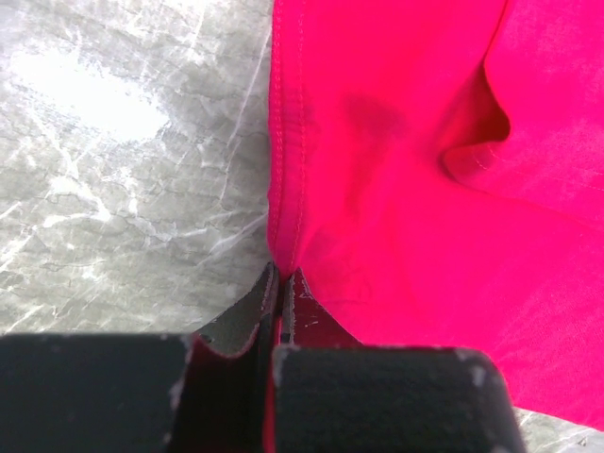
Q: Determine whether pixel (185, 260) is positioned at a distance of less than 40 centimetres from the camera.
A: Yep.
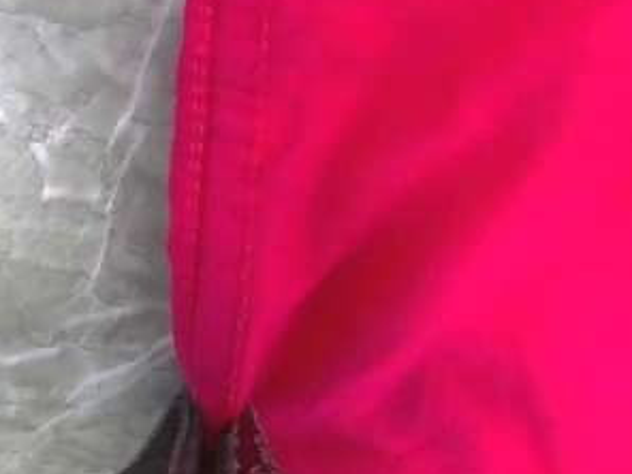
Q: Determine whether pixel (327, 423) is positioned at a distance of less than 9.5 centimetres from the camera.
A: Nope.
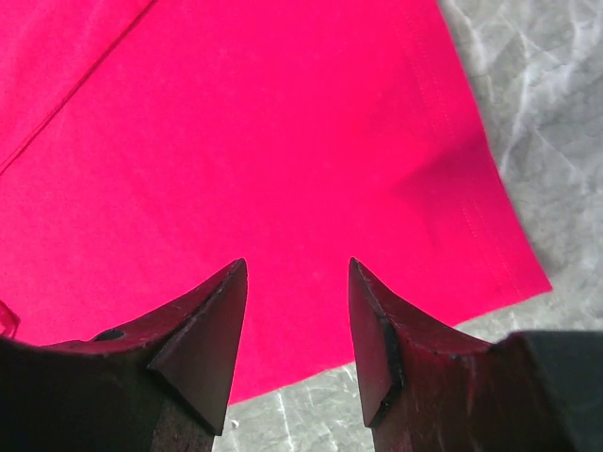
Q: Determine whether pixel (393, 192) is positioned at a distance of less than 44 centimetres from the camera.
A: Yep.
